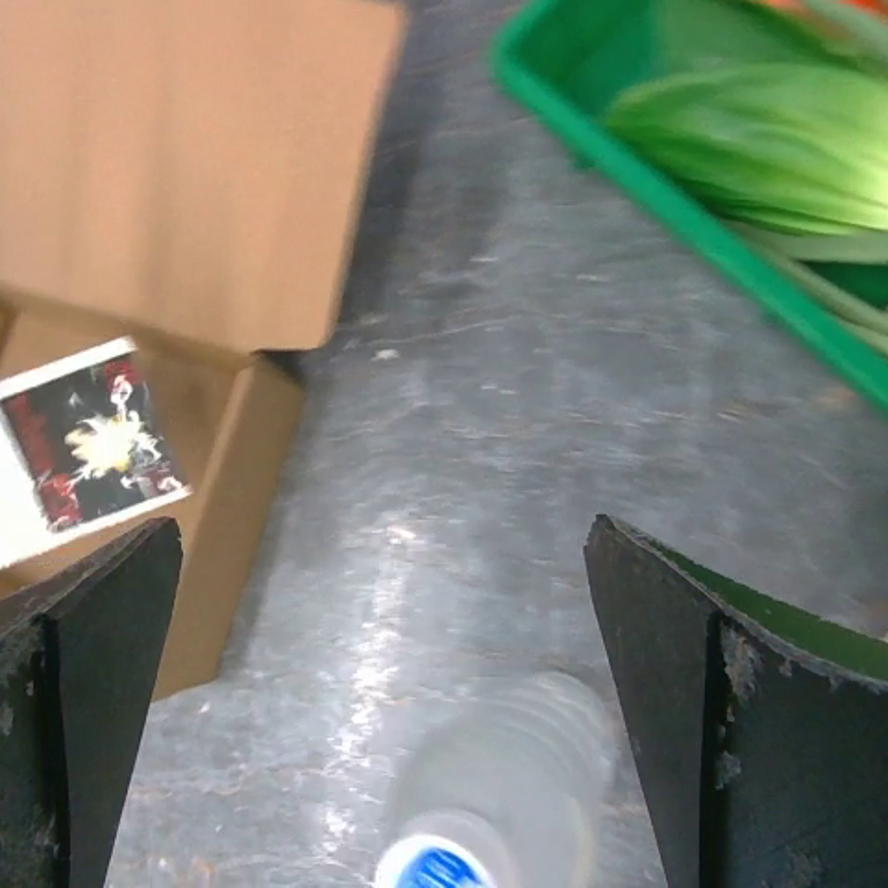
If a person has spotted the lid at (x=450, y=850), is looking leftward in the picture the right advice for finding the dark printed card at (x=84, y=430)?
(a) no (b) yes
(b)
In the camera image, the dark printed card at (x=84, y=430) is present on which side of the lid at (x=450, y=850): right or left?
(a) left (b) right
(a)
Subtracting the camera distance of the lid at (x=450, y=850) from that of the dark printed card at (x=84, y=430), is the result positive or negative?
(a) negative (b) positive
(b)
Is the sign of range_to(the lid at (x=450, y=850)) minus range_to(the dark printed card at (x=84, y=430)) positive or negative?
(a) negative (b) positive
(a)
